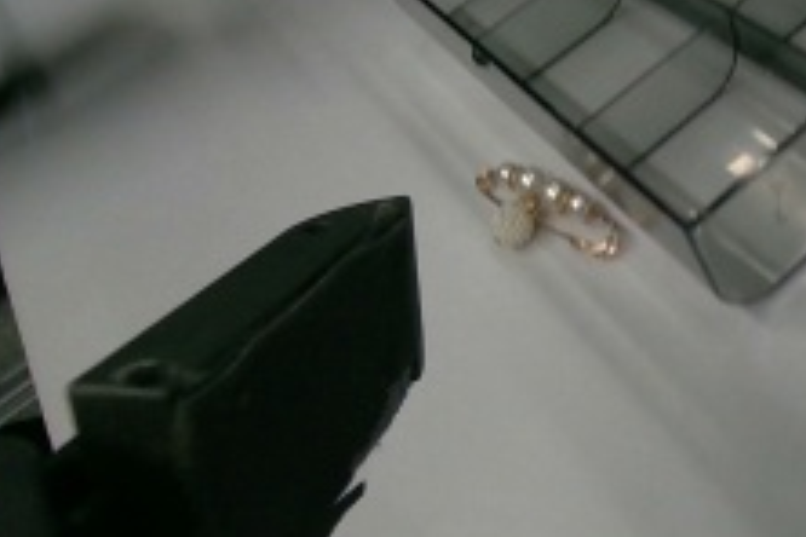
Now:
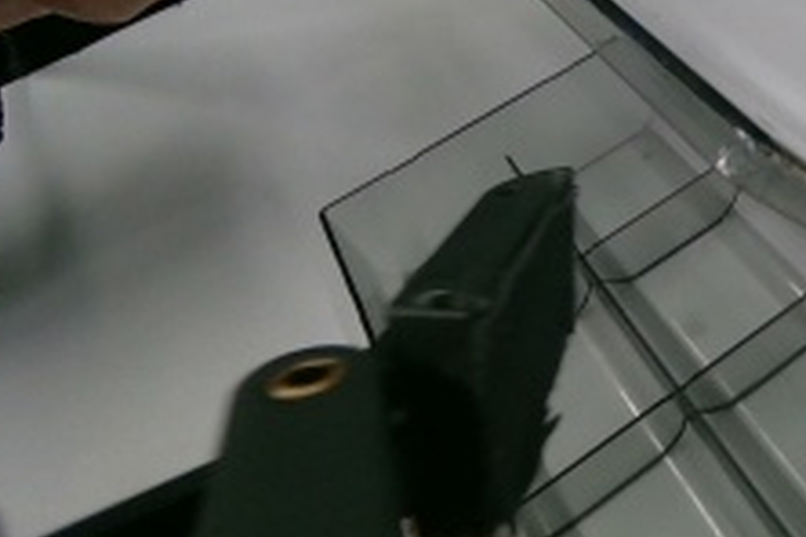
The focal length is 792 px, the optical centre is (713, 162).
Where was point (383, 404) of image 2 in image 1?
on the gripper
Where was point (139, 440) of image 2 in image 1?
[182, 205]
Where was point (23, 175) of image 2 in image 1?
out of view
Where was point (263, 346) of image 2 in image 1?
[290, 111]
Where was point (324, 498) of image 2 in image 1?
on the gripper
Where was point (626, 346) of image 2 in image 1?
[658, 34]
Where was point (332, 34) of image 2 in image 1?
out of view
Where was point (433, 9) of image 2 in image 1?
out of view
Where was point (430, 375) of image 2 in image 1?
on the gripper
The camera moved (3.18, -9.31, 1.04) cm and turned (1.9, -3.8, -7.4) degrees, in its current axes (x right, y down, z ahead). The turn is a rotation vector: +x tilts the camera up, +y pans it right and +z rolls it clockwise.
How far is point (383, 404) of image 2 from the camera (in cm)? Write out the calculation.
Match in image 1: it moves with the camera, so can't triangulate
Depth ~ 6.5 cm
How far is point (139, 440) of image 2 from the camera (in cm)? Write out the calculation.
Match in image 1: (182, 205)
Lens distortion: small
Without the rotation = (182, 205) rotated by (-1.9, 3.8, 7.4) degrees = (252, 166)
Disparity in y = 166 - 440 = -274 px
Pixels from centre = 166 - 162 = 4 px
Depth = (focal length * move down - pixels from centre * move ahead) / disparity = (792 * (-9.31) - 4 * 1.04) / (-274) = (-7373.52 - 4.16) / (-274) = -7377.68 / (-274) = 26.9 cm
